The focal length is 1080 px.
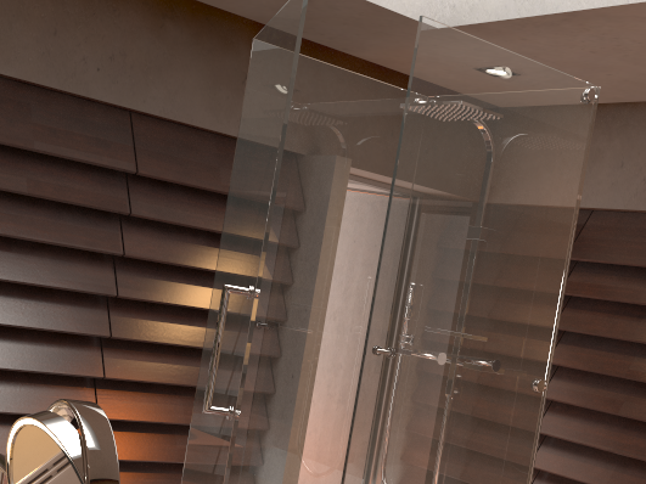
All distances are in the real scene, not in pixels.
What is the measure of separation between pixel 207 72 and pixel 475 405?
2.33m

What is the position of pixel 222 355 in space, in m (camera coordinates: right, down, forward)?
(-0.34, 0.38, 3.57)

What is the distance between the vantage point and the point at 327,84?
430 centimetres

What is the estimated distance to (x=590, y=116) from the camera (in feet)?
12.9

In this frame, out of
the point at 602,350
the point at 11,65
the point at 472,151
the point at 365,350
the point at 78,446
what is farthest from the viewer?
the point at 602,350

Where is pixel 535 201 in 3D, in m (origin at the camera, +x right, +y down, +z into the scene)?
(0.74, -0.14, 3.78)

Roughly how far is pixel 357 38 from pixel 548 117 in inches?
60.2

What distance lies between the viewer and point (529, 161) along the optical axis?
3.74 meters

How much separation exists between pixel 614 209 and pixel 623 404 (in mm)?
1043

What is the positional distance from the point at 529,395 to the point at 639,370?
177 cm

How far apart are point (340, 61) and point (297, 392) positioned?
6.89ft

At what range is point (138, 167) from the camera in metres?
4.94

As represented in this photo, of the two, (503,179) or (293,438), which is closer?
(503,179)

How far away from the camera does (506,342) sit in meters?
3.74

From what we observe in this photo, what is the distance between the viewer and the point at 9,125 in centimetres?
458

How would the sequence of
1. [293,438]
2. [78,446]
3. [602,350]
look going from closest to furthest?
1. [78,446]
2. [293,438]
3. [602,350]

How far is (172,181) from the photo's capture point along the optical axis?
506 cm

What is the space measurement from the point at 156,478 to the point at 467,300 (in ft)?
7.30

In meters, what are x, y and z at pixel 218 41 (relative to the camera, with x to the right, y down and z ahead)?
(-0.50, -0.95, 5.25)

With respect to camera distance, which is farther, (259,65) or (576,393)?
(576,393)

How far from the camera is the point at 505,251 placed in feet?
12.1

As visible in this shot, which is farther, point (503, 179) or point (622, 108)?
point (622, 108)

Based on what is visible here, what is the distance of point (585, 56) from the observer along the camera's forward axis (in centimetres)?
474
